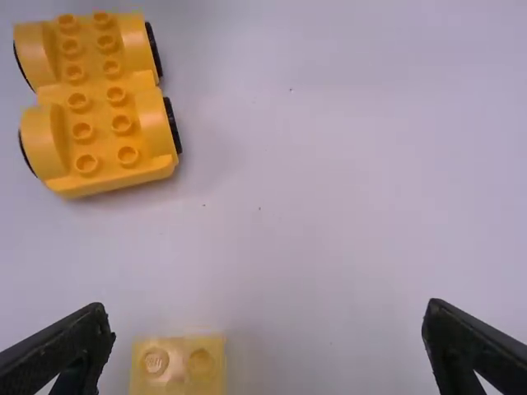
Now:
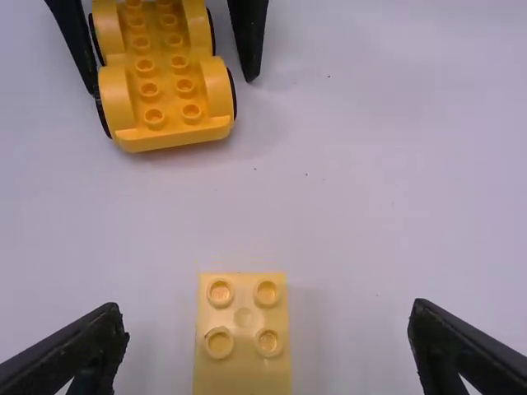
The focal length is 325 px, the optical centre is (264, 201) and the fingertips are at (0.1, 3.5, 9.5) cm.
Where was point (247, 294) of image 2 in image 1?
[180, 361]
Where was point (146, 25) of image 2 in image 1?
[82, 48]
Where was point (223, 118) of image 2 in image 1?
[164, 157]
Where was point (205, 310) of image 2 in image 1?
[138, 380]
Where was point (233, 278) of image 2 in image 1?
[166, 346]
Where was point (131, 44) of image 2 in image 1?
[63, 73]
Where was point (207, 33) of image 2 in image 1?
[145, 55]
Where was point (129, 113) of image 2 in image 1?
[57, 162]
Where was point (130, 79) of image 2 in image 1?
[61, 118]
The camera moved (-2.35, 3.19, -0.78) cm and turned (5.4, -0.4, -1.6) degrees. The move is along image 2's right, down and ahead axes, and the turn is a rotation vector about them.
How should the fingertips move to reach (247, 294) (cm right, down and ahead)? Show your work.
In image 1: (180, 361)
Lens distortion: small
Without the rotation = (180, 361) rotated by (-5.4, 0.4, 1.6) degrees = (173, 398)
Shift in y = 398 - 294 = 104 px
Pixels from centre = 398 - 201 = 197 px
Depth = (focal length * move down - pixels from centre * move ahead) / shift = (325 * 3.19 - 197 * (-0.78)) / 104 = (1036.75 - (-153.66)) / 104 = 1190.41 / 104 = 11.4 cm
Right of the camera = (x - centre x) * depth / focal length = (247 - 264) * 11.4 / 325 = -0.6 cm
Down from the camera = (y - centre y) * depth / focal length = (294 - 201) * 11.4 / 325 = 3.3 cm
From the fingertips = (right, down, depth) - fingertips = (-0.6, 3.3, 11.4) - (0.1, 3.5, 9.5) = (-0.7, -0.2, 1.9) cm
Between the fingers? no
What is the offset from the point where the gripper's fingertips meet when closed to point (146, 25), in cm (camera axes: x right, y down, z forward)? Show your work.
In image 1: (82, 48)
Lens distortion: small
Without the rotation = (82, 48) rotated by (-5.4, 0.4, 1.6) degrees = (96, 80)
Shift in y = 80 - 25 = 55 px
Pixels from centre = 80 - 201 = -121 px
Depth = (focal length * move down - pixels from centre * move ahead) / shift = (325 * 3.19 - (-121) * (-0.78)) / 55 = (1036.75 - 94.38) / 55 = 942.37 / 55 = 17.1 cm
Right of the camera ~ -6.3 cm
Down from the camera ~ -9.4 cm
From the fingertips = (right, down, depth) - fingertips = (-6.3, -9.4, 17.1) - (0.1, 3.5, 9.5) = (-6.4, -12.9, 7.6) cm
Between the fingers? no
